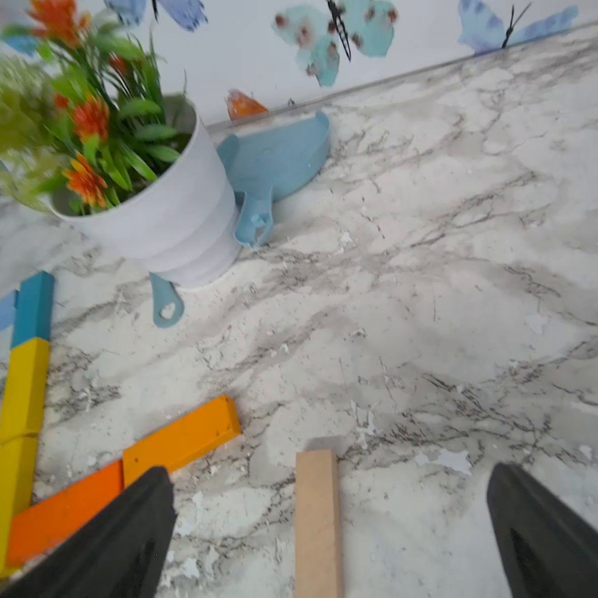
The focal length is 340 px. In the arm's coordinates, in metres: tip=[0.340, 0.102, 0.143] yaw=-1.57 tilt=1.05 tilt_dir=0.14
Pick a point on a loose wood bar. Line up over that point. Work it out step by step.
Loose wood bar: pixel (317, 542)
Spot straight below the gripper: (376, 510)
Gap right in the image ≈ -0.034 m
Gap up in the image ≈ -0.016 m
Image right, in the arm's axes = (cos(yaw), sin(yaw)) = (cos(-1.57), sin(-1.57)) = (0.001, -1.000)
Image up, in the arm's axes = (-sin(yaw), cos(yaw)) = (1.000, 0.001)
Move = gap right × image right + gap up × image up = -0.034 × (0.001, -1.000) + (-0.016) × (1.000, 0.001) = (-0.016, 0.034) m
Target = tip + move = (0.340, 0.102) + (-0.016, 0.034) = (0.324, 0.136) m
Distance to move = √((-0.016)² + 0.034²) = 0.038 m
Lined up before the move (within 0.02 m)? 0.038 ≥ 0.02, so no
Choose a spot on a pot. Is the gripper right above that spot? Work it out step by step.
Pot: pixel (175, 217)
Spot straight below the gripper: (376, 510)
Gap right in the image ≈ -0.125 m
Gap up in the image ≈ 0.169 m
Image right, in the arm's axes = (cos(yaw), sin(yaw)) = (cos(-1.57), sin(-1.57)) = (0.001, -1.000)
Image up, in the arm's axes = (-sin(yaw), cos(yaw)) = (1.000, 0.001)
Move = gap right × image right + gap up × image up = -0.125 × (0.001, -1.000) + 0.169 × (1.000, 0.001) = (0.169, 0.125) m
Target = tip + move = (0.340, 0.102) + (0.169, 0.125) = (0.509, 0.227) m
Distance to move = √(0.169² + 0.125²) = 0.210 m
Lined up (within 0.02 m)? 0.210 ≥ 0.02, so no
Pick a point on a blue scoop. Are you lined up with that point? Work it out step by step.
Blue scoop: pixel (278, 155)
Spot straight below the gripper: (376, 510)
Gap right in the image ≈ -0.089 m
Gap up in the image ≈ 0.331 m
Image right, in the arm's axes = (cos(yaw), sin(yaw)) = (cos(-1.57), sin(-1.57)) = (0.001, -1.000)
Image up, in the arm's axes = (-sin(yaw), cos(yaw)) = (1.000, 0.001)
Move = gap right × image right + gap up × image up = -0.089 × (0.001, -1.000) + 0.331 × (1.000, 0.001) = (0.331, 0.089) m
Target = tip + move = (0.340, 0.102) + (0.331, 0.089) = (0.671, 0.191) m
Distance to move = √(0.331² + 0.089²) = 0.343 m
Lined up (within 0.02 m)? 0.343 ≥ 0.02, so no
